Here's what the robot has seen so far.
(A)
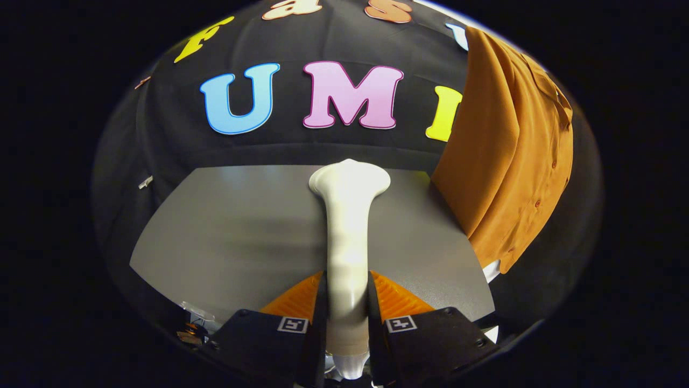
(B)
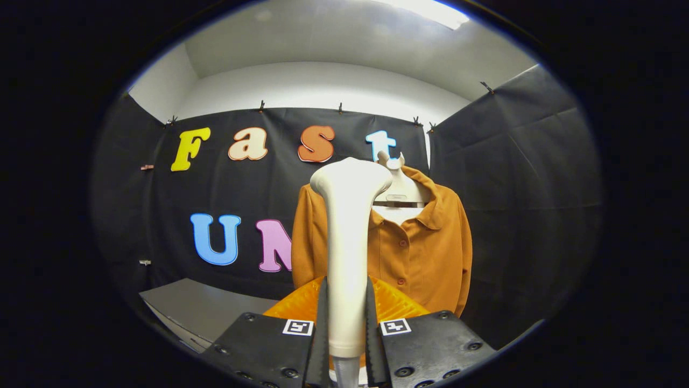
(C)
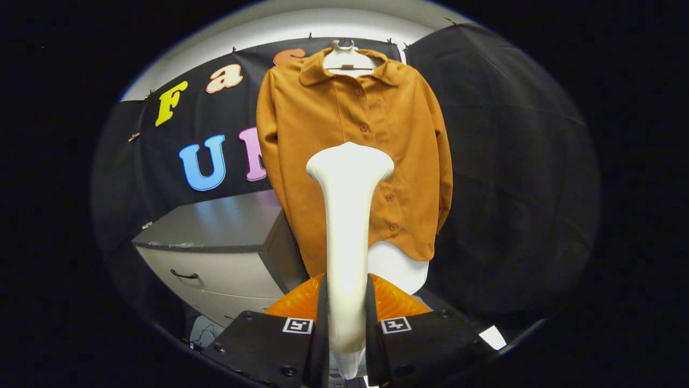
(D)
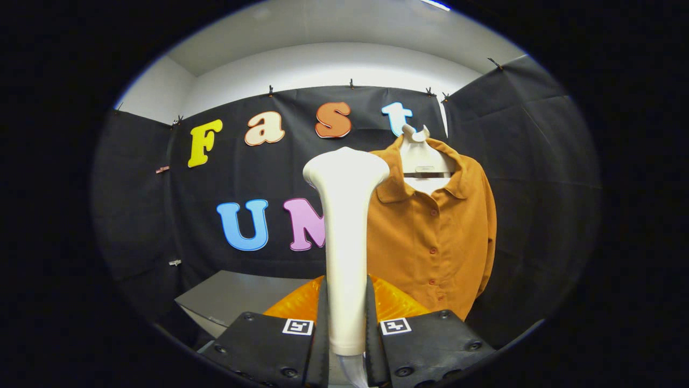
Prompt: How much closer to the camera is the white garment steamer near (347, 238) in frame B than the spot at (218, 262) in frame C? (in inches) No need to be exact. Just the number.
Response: 4

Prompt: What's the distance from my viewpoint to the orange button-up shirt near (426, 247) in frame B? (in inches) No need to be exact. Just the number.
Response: 14

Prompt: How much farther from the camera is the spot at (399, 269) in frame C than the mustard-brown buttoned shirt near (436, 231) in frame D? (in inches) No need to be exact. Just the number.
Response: 4

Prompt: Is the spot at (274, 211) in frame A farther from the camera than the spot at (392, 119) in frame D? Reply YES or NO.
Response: NO.

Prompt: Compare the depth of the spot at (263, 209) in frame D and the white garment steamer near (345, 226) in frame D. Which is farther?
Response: spot at (263, 209) in frame D

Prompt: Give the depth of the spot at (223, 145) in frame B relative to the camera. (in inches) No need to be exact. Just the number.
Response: 30

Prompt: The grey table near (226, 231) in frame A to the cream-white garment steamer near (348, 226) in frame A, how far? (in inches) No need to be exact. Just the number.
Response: 6

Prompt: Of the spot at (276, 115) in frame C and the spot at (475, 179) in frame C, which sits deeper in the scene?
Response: spot at (475, 179) in frame C

